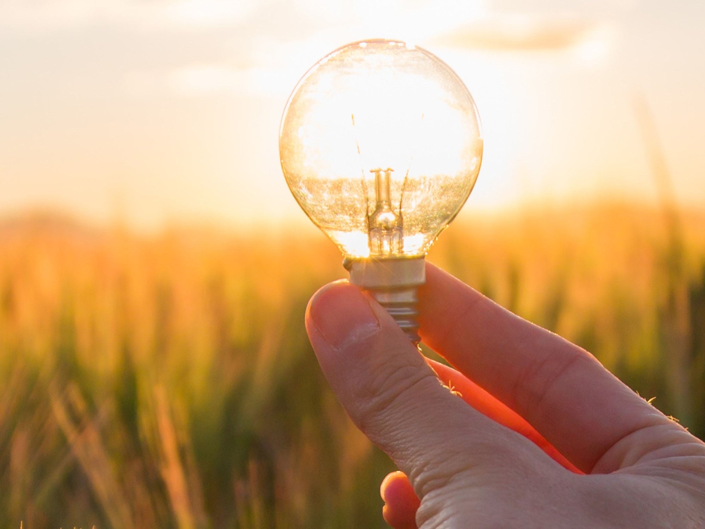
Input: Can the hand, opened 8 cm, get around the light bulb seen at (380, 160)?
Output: Yep.
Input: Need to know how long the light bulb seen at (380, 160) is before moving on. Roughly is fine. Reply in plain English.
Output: Best guess, 7 cm.
